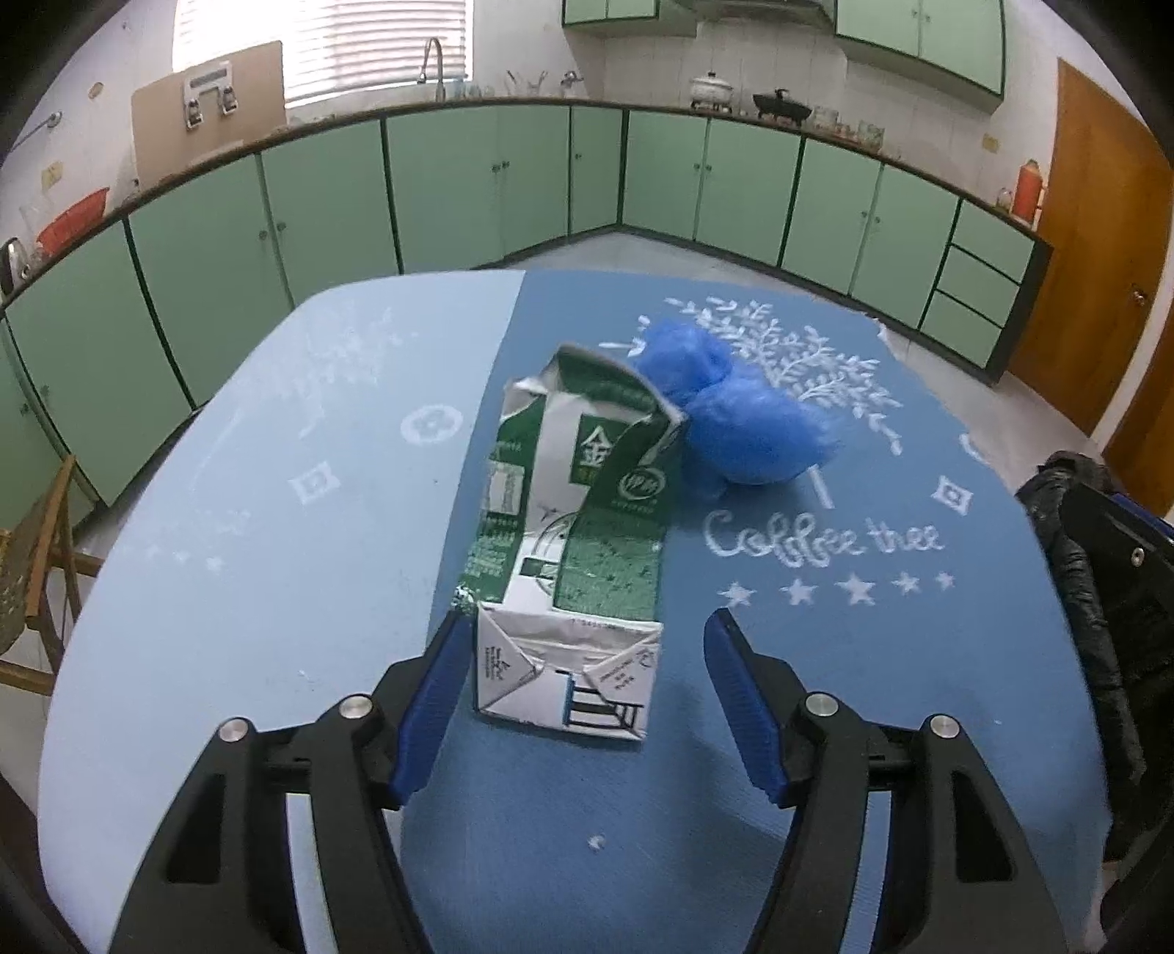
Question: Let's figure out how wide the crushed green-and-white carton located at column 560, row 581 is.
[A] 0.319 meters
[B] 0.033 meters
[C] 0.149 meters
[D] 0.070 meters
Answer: [D]

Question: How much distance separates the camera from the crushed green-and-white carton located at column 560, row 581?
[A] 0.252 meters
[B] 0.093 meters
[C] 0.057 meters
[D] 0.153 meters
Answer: [D]

